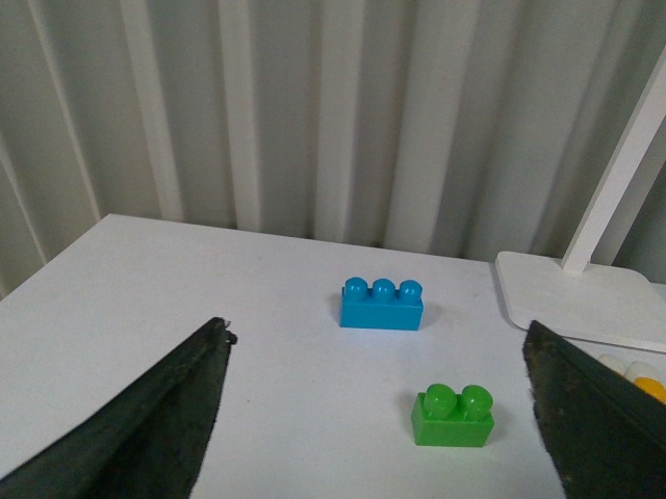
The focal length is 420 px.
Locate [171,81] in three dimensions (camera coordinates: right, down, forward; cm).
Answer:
(-24.7, -26.7, 63.2)

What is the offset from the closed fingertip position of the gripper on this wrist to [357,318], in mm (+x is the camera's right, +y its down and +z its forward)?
(20, 57, 398)

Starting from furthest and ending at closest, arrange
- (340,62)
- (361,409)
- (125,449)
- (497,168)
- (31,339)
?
1. (497,168)
2. (340,62)
3. (31,339)
4. (361,409)
5. (125,449)

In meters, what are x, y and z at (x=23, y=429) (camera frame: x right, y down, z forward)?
(-0.282, 0.159, 0.376)

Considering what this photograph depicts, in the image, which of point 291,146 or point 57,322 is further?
point 291,146

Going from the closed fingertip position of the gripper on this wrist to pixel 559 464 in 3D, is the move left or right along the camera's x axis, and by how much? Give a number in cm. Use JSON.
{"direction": "right", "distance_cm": 3.7}

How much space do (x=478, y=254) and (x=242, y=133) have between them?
0.451 m

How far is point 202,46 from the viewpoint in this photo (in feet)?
2.022

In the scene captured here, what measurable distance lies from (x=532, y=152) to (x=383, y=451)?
0.471 metres

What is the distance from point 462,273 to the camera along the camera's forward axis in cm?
62.8

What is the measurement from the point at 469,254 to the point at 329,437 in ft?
1.588

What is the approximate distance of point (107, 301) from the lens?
531 millimetres

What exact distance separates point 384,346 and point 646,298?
39.7cm

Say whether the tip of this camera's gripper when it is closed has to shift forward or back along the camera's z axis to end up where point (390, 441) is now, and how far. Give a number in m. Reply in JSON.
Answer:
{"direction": "forward", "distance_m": 0.283}

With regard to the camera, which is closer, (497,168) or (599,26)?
(599,26)

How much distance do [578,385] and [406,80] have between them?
59.6cm

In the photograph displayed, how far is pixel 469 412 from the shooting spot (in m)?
0.359

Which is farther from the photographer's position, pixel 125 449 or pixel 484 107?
pixel 484 107

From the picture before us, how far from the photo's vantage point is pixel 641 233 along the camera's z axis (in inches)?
26.55

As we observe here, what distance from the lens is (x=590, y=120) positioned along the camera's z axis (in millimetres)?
597

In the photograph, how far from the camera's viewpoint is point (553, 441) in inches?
3.43

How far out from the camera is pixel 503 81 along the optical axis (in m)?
0.593

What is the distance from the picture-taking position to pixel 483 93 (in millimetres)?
601

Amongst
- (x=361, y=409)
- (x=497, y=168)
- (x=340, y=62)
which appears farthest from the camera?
(x=497, y=168)

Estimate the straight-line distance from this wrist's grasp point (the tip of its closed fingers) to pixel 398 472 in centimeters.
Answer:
31.4

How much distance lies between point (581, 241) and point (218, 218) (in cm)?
60.6

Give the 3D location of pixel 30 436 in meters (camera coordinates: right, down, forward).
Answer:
(-0.272, 0.163, 0.371)
